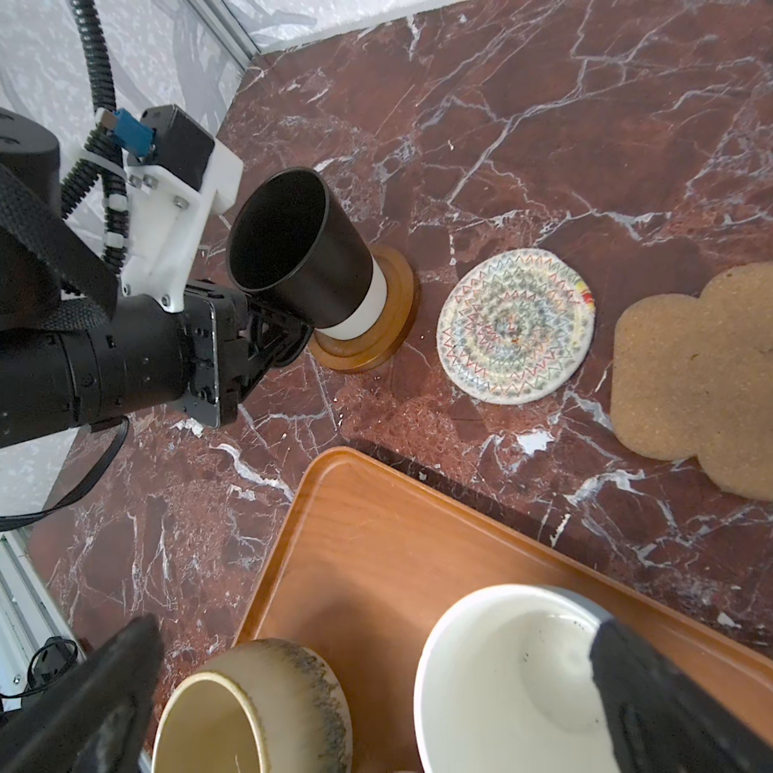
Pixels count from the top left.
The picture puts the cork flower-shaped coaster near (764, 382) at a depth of 22.0 centimetres.
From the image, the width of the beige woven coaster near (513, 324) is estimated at 10.5 centimetres.
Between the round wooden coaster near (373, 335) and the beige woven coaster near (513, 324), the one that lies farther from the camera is the round wooden coaster.
